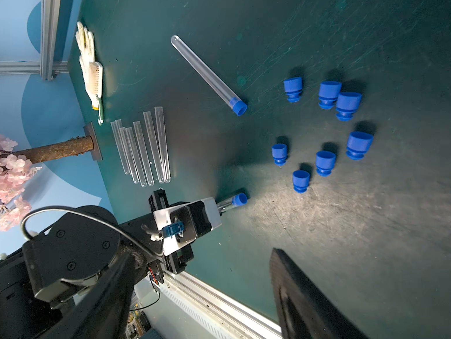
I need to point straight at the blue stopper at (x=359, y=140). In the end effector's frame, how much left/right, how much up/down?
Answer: right 5.1 inches / up 1.0 inches
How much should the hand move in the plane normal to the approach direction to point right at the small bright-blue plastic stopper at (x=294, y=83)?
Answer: right 3.5 inches / up 2.4 inches
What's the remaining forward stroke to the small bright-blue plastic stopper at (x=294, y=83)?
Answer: 5.1 inches
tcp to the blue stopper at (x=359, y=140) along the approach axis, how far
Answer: 3.3 inches
